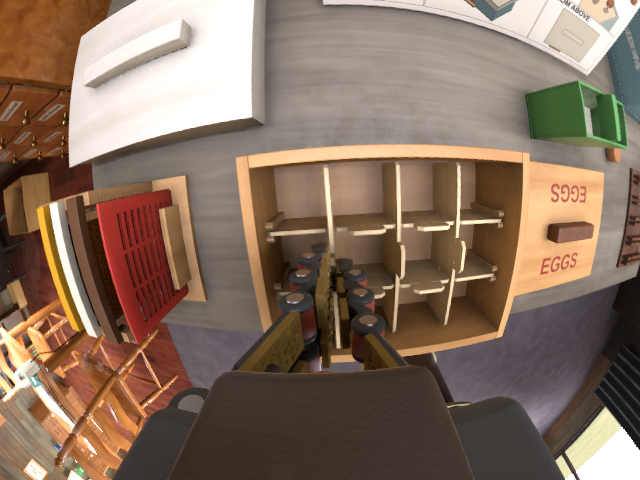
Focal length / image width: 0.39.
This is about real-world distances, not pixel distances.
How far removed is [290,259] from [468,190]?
203mm

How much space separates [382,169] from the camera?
0.22 m

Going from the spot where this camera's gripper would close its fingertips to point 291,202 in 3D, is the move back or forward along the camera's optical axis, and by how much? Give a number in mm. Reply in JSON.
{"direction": "forward", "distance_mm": 74}

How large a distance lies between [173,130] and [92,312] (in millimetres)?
207

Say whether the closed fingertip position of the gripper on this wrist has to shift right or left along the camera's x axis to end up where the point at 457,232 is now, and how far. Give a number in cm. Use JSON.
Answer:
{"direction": "right", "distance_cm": 10.6}

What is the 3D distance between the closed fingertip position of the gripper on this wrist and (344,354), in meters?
0.08

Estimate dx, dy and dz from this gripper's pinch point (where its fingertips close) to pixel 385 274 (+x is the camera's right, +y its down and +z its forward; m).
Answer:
(0.052, 0.005, 0.059)

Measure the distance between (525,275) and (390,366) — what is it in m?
0.30

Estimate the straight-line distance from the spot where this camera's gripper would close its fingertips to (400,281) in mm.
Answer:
75

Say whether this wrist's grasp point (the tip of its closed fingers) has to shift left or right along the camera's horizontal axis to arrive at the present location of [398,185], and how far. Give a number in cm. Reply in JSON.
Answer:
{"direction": "right", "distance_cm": 5.0}

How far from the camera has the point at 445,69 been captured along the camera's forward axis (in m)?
0.20

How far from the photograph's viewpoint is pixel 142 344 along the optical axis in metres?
1.12

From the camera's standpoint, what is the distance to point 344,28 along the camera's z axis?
19.4 cm

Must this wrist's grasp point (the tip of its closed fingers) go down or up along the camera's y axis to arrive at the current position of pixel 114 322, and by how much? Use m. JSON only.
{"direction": "down", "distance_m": 0.054}

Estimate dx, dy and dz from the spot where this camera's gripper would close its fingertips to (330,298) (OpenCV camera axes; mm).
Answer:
(-3, 9, -14)

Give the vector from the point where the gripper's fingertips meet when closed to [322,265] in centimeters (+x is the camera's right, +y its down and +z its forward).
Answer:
(-0.8, -1.3, -3.1)

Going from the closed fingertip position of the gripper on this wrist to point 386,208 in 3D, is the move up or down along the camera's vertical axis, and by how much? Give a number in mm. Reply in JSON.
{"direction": "up", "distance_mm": 56}

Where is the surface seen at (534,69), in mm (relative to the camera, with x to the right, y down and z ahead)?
(280, -222, 183)

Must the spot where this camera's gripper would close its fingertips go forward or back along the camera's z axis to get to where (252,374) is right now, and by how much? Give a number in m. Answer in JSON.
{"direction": "back", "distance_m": 0.136}

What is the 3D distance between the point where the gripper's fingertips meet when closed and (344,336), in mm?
61
